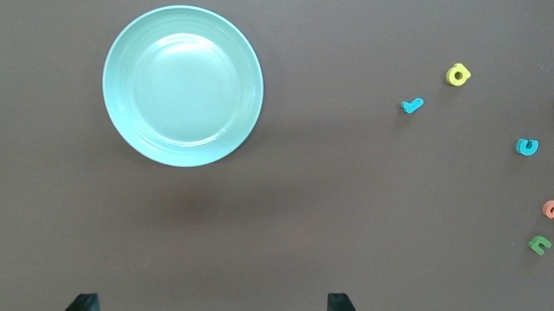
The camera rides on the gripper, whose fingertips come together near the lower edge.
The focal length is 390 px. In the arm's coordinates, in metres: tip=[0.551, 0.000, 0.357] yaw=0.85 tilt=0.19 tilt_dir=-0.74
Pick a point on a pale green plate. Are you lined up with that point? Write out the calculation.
Pale green plate: at (183, 87)
Going straight down, the gripper lands at: (231, 131)
Error right in the picture ≈ -0.059 m
Error up in the picture ≈ 0.056 m
Picture right, in the arm's axes = (cos(yaw), sin(yaw)) = (cos(0.85), sin(0.85)) = (0.660, 0.751)
Picture up, in the arm's axes = (-sin(yaw), cos(yaw)) = (-0.751, 0.660)
Move = error right * picture right + error up * picture up = -0.059 * (0.660, 0.751) + 0.056 * (-0.751, 0.660) = (-0.081, -0.007) m
Goal = tip + move = (0.551, 0.000) + (-0.081, -0.007) = (0.470, -0.007) m
Distance to move = sqrt((-0.081)^2 + (-0.007)^2) = 0.081 m
Lined up (within 0.02 m)? 0.081 >= 0.02, so no
